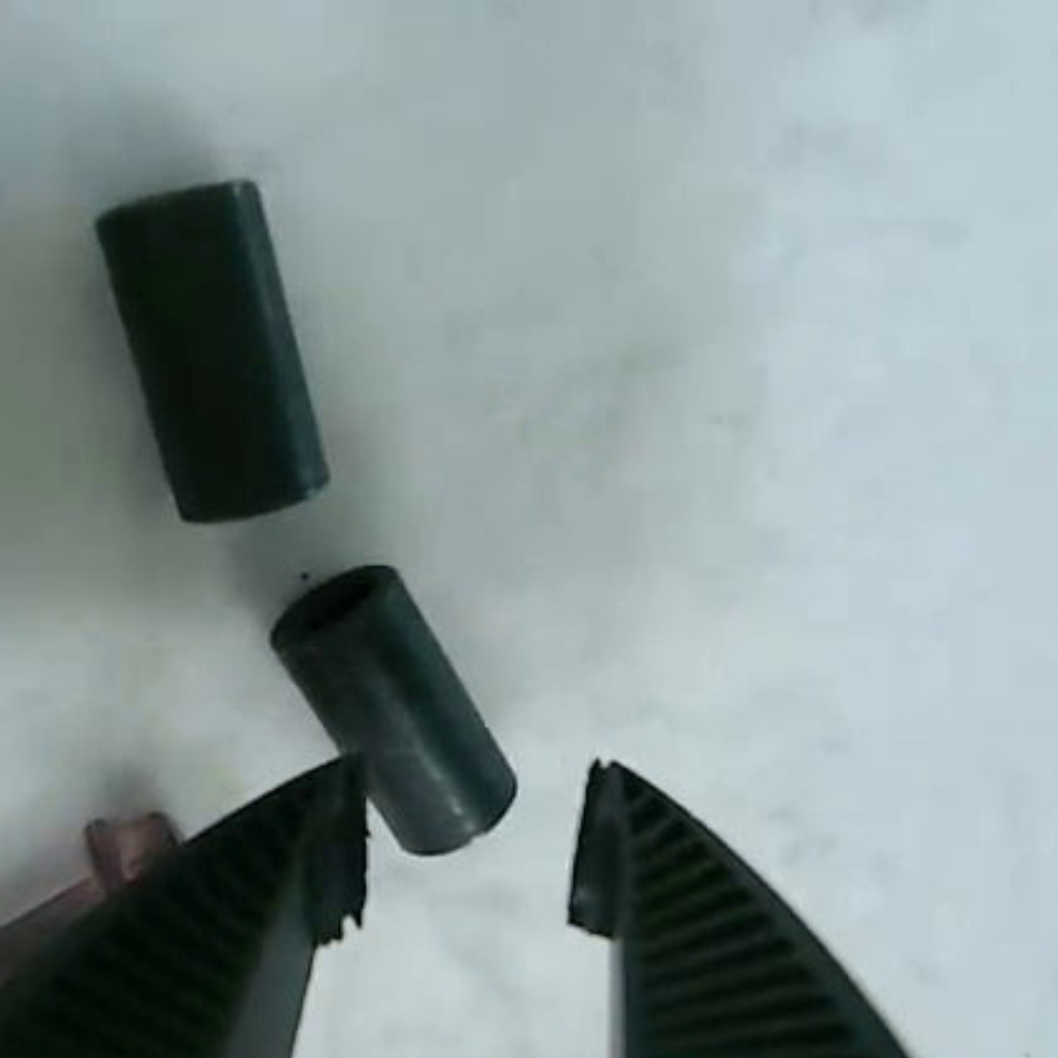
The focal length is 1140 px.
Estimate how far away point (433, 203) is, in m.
0.142
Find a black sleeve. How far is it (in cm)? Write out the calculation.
Location: (390, 705)
Edges: (320, 585), (472, 839)
Size in the image = √((472 − 320)² + (839 − 585)²) = 296 px
Physical size ≈ 3.9 cm
Distance = focal length × physical size / size in the image = 1140 × 3.9 / 296 = 15.0 cm
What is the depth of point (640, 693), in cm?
17.2
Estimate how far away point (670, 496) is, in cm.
16.7
